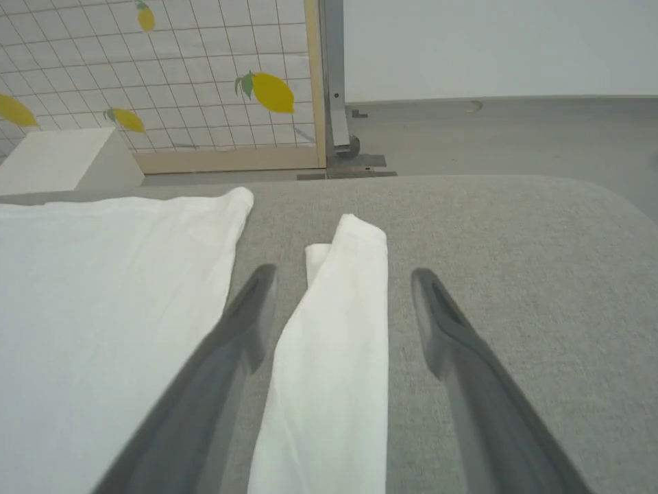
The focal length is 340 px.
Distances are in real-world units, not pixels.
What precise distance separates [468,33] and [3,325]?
954 mm

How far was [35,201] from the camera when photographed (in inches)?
12.28

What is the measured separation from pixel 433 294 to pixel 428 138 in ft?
3.024

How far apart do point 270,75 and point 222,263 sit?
0.561m

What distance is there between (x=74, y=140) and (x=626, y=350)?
0.973m

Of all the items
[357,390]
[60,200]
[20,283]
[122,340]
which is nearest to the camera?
[357,390]

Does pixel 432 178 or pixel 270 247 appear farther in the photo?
pixel 432 178

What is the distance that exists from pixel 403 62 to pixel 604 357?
0.820 metres

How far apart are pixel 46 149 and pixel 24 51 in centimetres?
19.6

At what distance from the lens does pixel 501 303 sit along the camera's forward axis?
222 millimetres

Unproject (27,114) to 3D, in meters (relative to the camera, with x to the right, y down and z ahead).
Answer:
(-0.671, -0.296, 0.739)

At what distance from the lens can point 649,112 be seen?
950mm

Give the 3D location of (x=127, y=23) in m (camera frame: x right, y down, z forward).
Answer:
(-0.365, -0.404, 0.602)

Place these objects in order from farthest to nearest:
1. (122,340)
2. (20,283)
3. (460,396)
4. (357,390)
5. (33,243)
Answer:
(33,243) > (20,283) > (122,340) > (357,390) > (460,396)

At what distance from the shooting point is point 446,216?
27.7 centimetres

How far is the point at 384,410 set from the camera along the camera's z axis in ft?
0.589

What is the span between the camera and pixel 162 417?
0.061m

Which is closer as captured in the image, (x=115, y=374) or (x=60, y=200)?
(x=115, y=374)

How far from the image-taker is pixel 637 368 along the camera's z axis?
19.7 centimetres

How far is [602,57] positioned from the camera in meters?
0.813

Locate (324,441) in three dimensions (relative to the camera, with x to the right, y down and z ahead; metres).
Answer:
(-0.002, 0.099, 0.172)

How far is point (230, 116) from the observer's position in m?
0.752

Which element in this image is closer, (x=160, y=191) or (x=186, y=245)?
(x=186, y=245)
